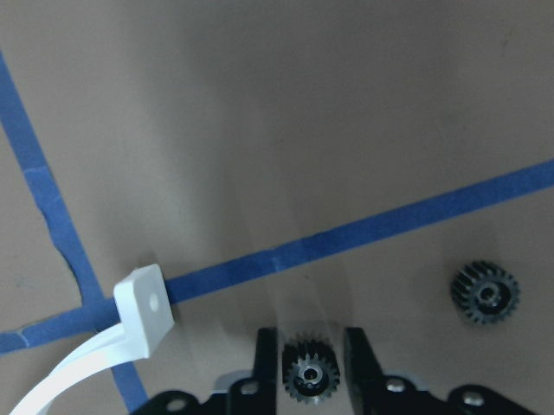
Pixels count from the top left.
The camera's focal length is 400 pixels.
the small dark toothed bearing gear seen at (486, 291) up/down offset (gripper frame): 2.7 cm up
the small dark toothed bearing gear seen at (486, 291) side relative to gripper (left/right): right
